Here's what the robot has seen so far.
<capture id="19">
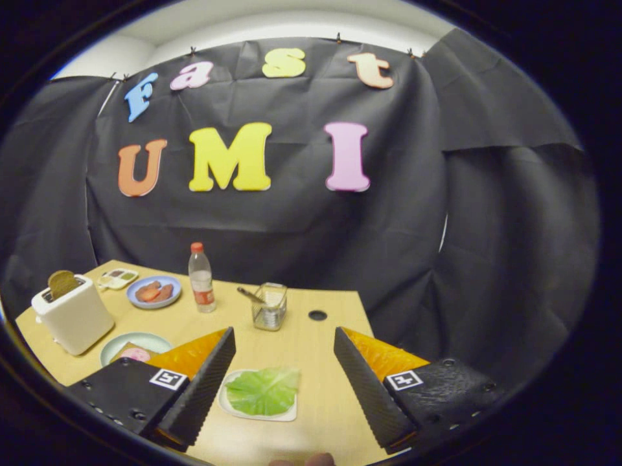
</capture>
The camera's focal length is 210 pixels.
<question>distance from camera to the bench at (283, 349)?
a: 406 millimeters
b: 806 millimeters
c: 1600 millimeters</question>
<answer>a</answer>
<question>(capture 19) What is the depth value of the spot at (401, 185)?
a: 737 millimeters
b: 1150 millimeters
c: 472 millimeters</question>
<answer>a</answer>
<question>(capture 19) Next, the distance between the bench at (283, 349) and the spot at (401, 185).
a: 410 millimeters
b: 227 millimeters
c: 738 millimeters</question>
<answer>c</answer>
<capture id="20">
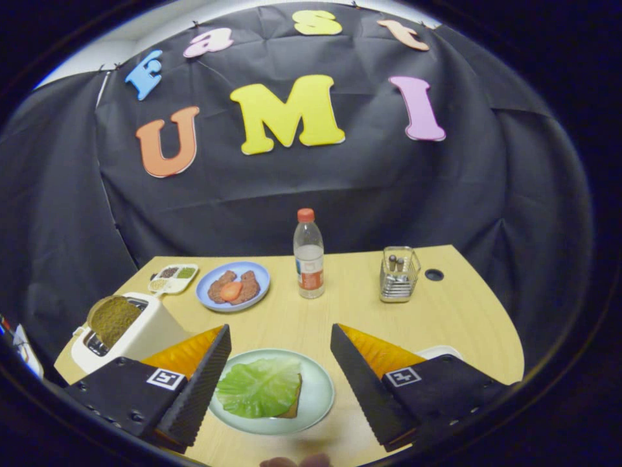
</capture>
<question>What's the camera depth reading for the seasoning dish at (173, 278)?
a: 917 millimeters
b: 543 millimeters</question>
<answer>b</answer>
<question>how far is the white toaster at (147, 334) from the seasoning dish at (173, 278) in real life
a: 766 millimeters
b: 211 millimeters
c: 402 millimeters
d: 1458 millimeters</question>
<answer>c</answer>
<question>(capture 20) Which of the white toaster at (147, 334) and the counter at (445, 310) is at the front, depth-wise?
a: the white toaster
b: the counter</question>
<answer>a</answer>
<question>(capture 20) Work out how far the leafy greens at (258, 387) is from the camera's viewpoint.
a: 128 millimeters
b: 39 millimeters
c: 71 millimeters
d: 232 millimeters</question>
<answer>d</answer>
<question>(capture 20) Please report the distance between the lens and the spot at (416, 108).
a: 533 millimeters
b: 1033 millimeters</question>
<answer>a</answer>
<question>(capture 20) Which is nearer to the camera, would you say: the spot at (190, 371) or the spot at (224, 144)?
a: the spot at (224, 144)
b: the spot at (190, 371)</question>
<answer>b</answer>
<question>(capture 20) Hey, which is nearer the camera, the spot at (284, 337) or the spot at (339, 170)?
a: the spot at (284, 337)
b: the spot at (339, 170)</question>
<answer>a</answer>
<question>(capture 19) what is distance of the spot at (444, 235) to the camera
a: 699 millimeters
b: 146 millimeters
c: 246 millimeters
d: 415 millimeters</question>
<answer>a</answer>
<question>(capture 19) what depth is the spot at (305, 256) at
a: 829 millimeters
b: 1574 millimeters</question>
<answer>a</answer>
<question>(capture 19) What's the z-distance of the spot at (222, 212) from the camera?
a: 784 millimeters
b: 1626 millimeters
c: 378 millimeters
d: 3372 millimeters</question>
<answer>a</answer>
